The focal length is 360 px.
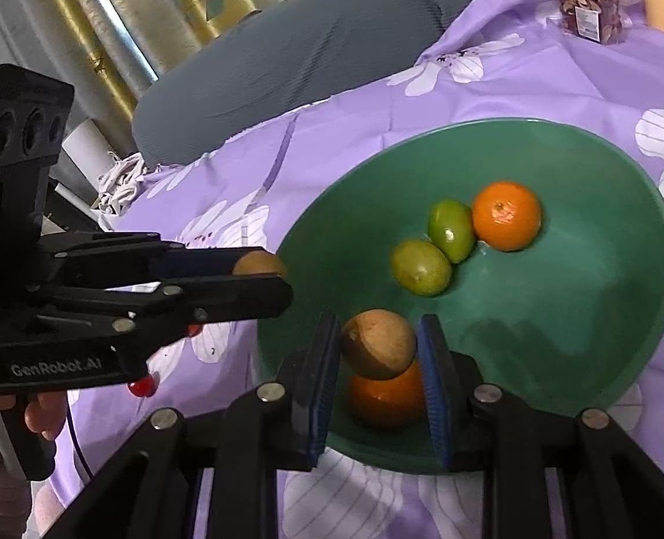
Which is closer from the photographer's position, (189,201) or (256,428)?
(256,428)

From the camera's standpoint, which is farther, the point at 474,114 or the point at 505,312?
the point at 474,114

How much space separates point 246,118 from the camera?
679mm

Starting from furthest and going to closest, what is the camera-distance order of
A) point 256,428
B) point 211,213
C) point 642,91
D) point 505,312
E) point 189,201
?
point 189,201 > point 211,213 > point 642,91 > point 505,312 > point 256,428

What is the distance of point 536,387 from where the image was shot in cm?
15.6

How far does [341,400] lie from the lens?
7.28 inches

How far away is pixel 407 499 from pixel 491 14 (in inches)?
23.97

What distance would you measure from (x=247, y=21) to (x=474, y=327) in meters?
0.74

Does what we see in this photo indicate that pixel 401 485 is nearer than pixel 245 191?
Yes

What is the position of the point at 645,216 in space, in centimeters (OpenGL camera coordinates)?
(13.7, 2.0, -11.2)

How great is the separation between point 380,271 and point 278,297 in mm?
122

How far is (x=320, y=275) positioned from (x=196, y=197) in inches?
15.20

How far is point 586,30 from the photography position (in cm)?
33.3

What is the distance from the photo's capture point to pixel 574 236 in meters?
0.18

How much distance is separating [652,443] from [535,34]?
1.874 feet

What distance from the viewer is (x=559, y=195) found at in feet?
0.60

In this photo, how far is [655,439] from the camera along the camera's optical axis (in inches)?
4.04

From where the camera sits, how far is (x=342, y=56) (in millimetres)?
563

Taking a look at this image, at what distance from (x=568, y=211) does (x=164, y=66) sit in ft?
4.11

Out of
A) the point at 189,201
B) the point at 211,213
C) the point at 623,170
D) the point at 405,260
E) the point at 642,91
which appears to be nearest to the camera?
the point at 623,170

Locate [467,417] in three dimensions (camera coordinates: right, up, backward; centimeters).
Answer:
(3.0, -3.5, -7.3)

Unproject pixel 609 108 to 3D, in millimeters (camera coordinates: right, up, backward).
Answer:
(237, 137, -218)

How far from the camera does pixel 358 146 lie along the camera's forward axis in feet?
1.25
